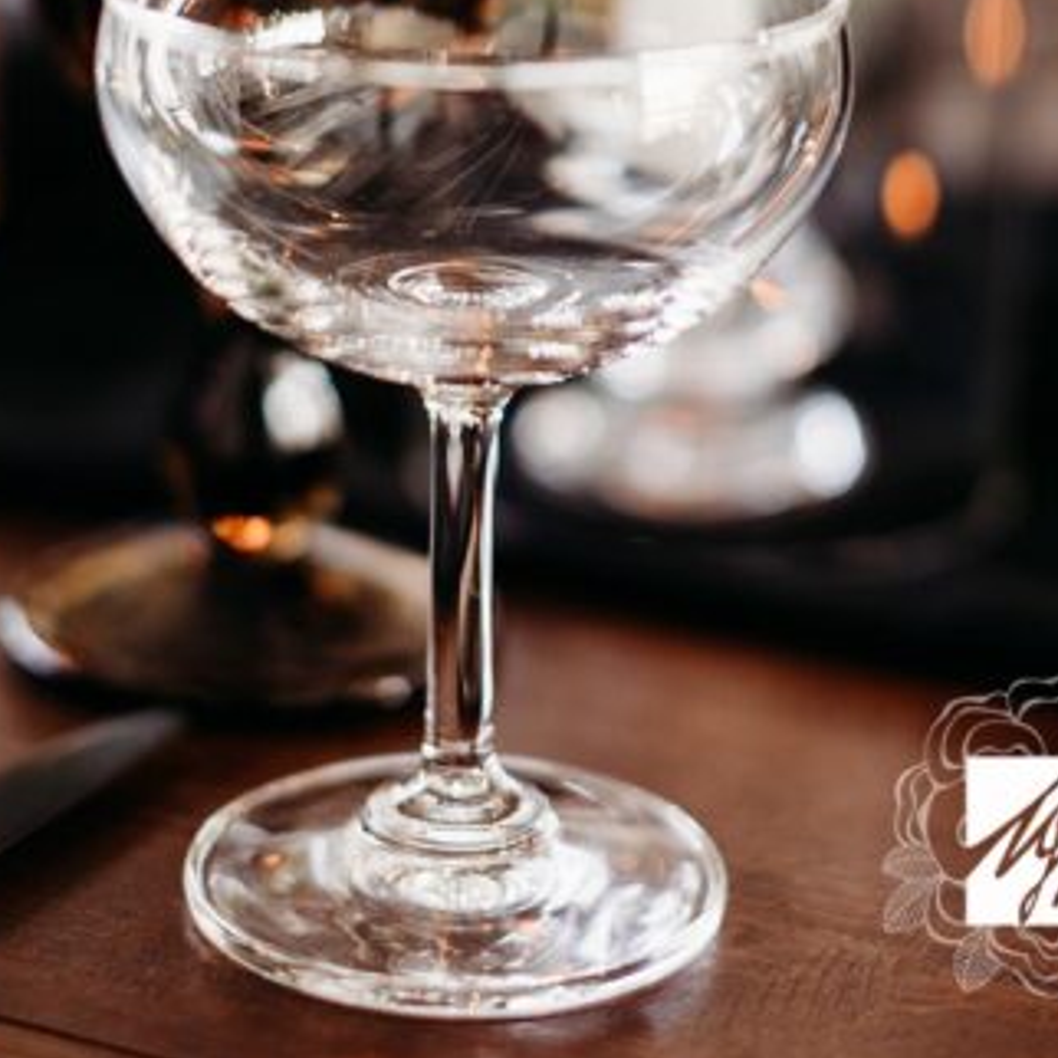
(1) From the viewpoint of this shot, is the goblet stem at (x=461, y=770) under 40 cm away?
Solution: No.
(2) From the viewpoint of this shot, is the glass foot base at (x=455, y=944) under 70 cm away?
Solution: Yes.
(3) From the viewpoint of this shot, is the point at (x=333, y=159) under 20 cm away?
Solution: No.
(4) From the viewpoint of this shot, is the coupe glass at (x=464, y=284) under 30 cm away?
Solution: No.
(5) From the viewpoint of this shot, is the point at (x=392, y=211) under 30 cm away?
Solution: No.
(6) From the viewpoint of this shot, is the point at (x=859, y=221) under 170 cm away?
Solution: Yes.
